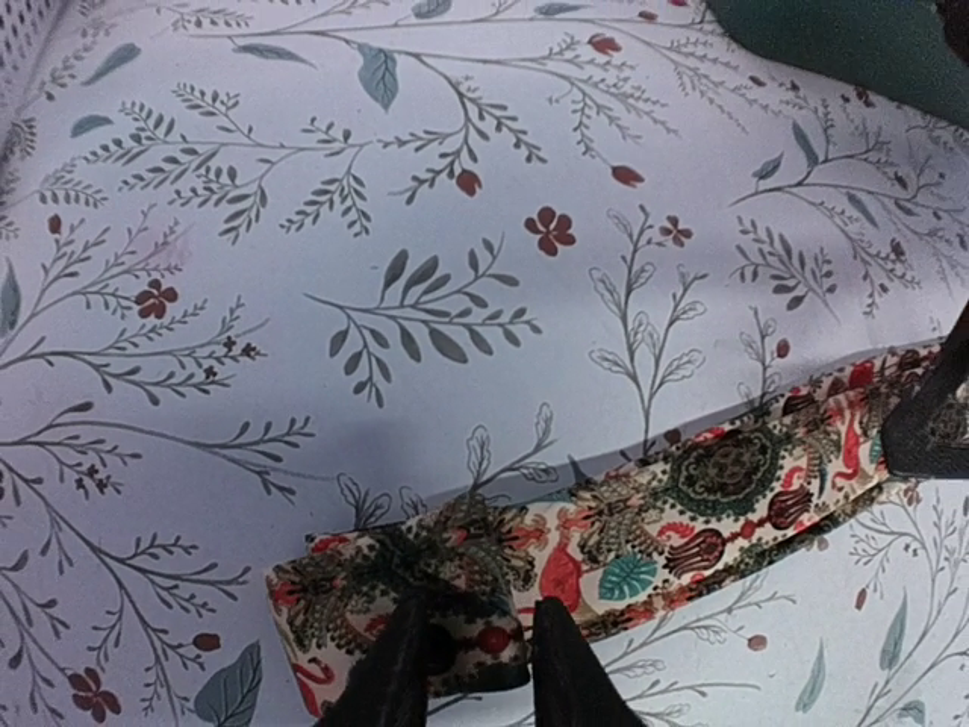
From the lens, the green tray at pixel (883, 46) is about 17.8 cm away.
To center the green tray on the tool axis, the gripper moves 21.0 cm right and 15.7 cm up.
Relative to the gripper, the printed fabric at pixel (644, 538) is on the right.
